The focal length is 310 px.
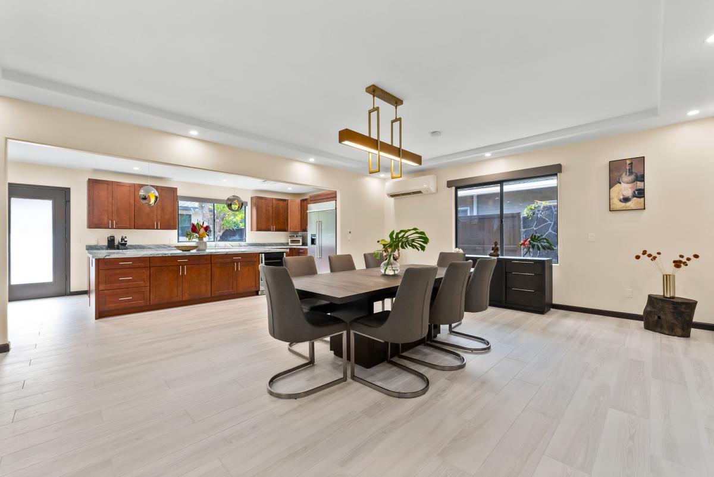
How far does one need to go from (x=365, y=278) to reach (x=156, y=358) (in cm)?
207

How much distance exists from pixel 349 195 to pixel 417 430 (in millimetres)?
4958

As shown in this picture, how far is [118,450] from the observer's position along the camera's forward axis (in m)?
1.60

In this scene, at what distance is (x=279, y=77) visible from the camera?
9.27ft

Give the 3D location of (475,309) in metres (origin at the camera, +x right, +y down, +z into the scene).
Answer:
(1.18, 0.71, 3.05)

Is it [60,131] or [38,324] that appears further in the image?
[38,324]

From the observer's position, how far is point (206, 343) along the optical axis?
319 centimetres

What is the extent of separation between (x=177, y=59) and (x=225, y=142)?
75.9 inches

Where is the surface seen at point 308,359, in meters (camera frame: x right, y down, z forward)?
(-0.44, 1.10, 2.78)

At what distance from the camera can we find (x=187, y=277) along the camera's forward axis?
16.2 feet

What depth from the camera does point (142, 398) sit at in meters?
2.12

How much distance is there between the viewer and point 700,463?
1.51 meters

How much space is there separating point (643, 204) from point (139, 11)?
18.5ft

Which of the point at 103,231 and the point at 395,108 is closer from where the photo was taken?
the point at 395,108

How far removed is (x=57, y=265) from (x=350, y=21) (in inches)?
273

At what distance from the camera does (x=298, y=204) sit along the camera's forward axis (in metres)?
8.30

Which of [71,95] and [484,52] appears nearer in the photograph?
[484,52]

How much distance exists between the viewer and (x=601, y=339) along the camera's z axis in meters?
3.29

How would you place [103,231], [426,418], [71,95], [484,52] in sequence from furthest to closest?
[103,231]
[71,95]
[484,52]
[426,418]

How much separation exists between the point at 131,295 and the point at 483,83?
5.23m

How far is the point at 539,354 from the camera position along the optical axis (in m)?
2.89

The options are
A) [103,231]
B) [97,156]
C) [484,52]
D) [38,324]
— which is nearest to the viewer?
[484,52]

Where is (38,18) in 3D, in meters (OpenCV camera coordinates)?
(-2.14, -1.48, 2.05)
